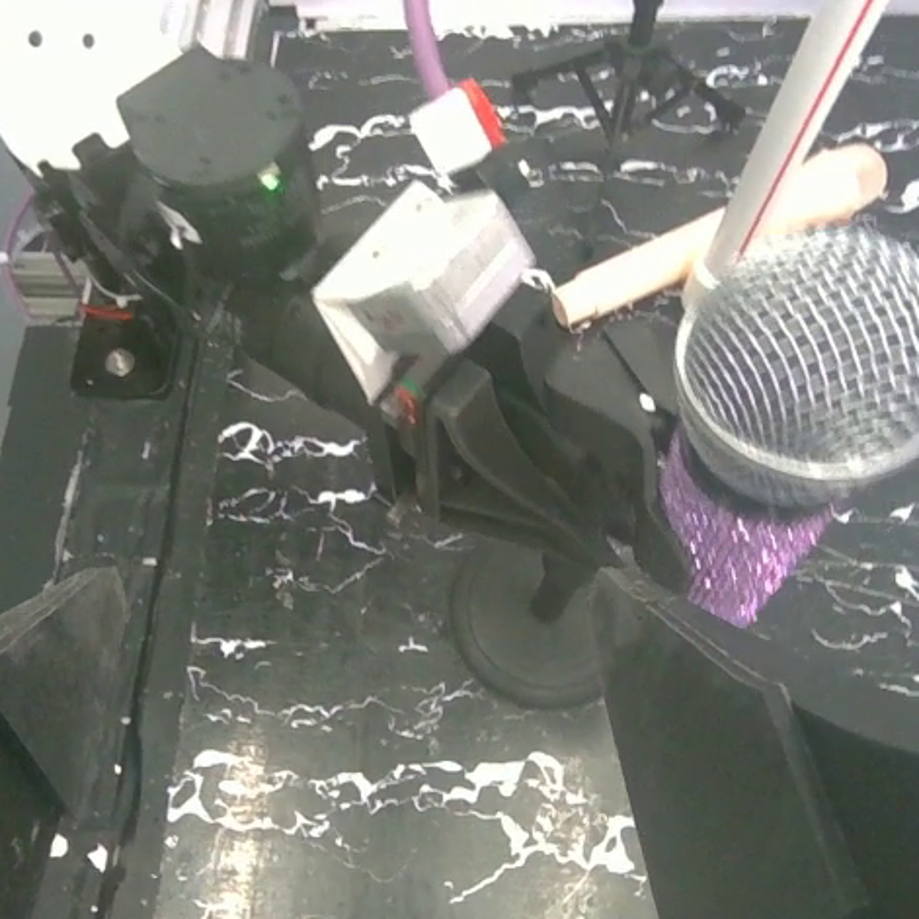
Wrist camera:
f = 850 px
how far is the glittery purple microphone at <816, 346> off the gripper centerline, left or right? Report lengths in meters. 0.089 m right
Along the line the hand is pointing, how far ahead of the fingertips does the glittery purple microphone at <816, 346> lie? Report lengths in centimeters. 4.1 cm
